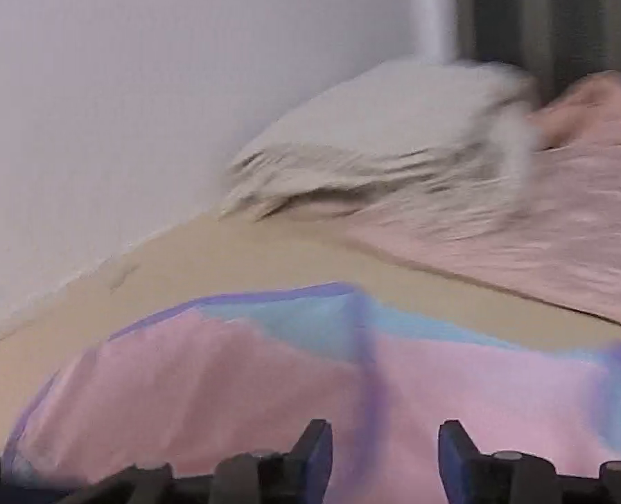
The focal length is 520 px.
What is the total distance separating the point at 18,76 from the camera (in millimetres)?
437

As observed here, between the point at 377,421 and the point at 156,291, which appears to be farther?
the point at 156,291

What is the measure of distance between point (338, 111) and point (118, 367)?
0.36 m

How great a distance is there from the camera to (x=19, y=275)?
1.551ft

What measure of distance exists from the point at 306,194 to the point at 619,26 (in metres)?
0.56

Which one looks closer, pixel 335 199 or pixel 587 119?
pixel 335 199

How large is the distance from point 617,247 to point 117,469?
0.39 meters

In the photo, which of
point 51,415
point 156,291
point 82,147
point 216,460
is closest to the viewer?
point 216,460

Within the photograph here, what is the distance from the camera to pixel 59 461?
0.25 m

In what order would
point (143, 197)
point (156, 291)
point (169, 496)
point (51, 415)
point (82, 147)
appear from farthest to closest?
point (143, 197) > point (82, 147) > point (156, 291) > point (51, 415) > point (169, 496)

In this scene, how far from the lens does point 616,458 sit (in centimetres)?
18.4

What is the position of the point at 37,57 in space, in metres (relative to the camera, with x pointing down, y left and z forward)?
(-0.203, 0.284, 0.448)

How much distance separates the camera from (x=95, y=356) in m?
0.35

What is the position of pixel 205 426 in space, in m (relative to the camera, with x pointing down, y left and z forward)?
(0.092, 0.058, 0.262)

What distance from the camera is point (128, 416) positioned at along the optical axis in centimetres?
28.3

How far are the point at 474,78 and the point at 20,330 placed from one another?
0.53 m

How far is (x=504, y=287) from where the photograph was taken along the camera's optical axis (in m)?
0.34

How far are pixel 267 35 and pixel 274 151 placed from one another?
0.23m

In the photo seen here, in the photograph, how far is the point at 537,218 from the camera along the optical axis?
1.393ft

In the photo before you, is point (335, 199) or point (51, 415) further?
point (335, 199)

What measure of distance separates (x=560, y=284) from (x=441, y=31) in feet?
2.42

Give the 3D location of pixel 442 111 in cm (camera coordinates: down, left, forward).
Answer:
(-14.0, -12.5, 48.1)

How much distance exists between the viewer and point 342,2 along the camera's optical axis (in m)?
0.77
